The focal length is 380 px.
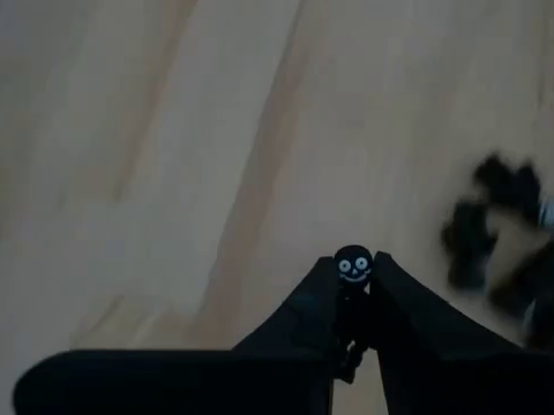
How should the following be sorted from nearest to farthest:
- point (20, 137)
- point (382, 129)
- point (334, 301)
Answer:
point (334, 301) → point (382, 129) → point (20, 137)

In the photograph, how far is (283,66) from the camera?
0.525 feet

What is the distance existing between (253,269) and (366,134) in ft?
0.229

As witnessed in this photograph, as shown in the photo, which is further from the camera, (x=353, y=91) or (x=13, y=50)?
(x=13, y=50)

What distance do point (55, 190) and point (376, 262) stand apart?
140 mm

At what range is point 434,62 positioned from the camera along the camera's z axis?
0.491 feet

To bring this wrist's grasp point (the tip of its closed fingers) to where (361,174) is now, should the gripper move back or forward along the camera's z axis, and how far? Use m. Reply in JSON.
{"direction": "forward", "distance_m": 0.039}

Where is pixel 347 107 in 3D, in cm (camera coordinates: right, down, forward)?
(2.9, -4.1, 15.2)

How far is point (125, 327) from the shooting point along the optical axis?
5.97 inches

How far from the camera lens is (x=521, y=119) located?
0.459ft

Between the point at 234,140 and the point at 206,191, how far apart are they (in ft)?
0.080

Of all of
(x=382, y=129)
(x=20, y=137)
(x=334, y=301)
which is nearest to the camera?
(x=334, y=301)

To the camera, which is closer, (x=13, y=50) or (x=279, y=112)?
(x=279, y=112)

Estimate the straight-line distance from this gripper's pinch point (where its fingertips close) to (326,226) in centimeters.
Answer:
4.0

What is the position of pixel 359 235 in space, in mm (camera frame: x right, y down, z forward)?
(32, 11, 143)

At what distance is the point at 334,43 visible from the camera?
0.158m

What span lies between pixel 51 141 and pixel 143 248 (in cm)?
6.5

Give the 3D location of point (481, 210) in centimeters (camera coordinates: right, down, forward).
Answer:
(7.4, 0.1, 12.9)

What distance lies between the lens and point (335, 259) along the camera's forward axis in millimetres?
99

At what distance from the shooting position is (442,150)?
0.470 ft

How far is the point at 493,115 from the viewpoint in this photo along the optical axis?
0.142m

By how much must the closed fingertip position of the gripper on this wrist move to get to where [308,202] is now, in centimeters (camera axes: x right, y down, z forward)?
(-0.7, -2.1, 4.1)

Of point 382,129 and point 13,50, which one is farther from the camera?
point 13,50

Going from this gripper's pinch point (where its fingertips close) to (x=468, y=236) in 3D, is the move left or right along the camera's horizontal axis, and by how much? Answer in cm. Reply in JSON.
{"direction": "right", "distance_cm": 4.8}

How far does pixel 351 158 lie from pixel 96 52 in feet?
0.408

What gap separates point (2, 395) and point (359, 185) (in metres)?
0.162

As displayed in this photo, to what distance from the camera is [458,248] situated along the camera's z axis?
0.133 metres
